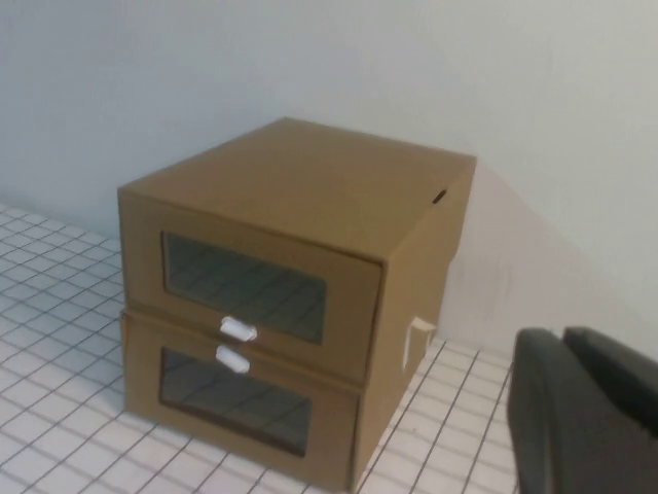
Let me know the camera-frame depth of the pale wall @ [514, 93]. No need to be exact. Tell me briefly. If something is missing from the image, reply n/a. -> About 76 centimeters from the camera.
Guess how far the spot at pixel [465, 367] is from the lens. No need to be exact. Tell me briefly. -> It's roughly 86 centimeters from the lens.
